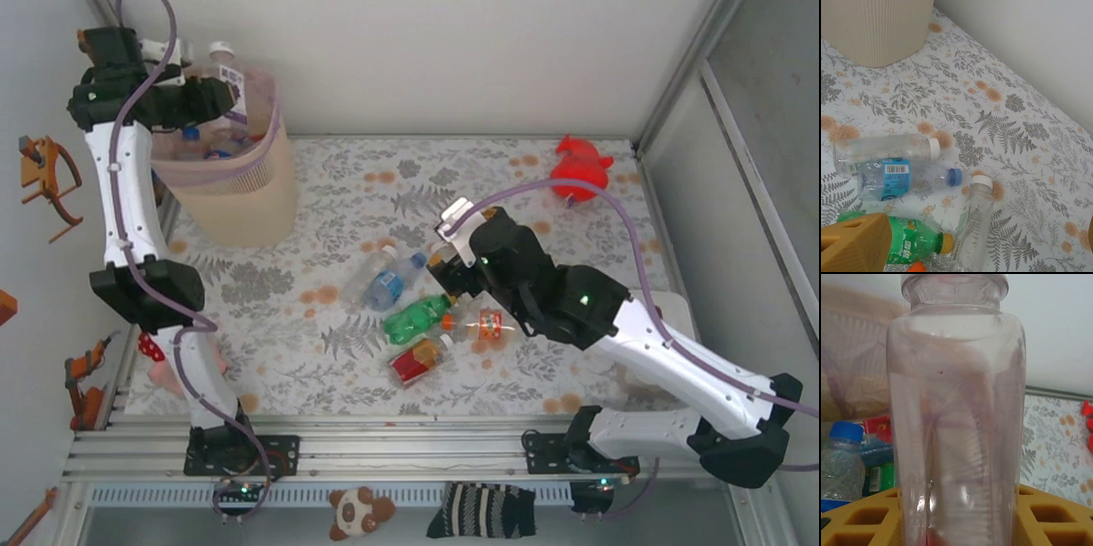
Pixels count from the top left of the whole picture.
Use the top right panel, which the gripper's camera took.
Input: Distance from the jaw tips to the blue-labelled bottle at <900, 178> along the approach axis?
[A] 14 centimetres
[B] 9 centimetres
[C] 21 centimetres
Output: [C]
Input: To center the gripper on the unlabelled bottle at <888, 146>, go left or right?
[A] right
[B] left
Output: [B]
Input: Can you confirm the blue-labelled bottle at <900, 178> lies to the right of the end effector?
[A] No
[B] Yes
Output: [A]
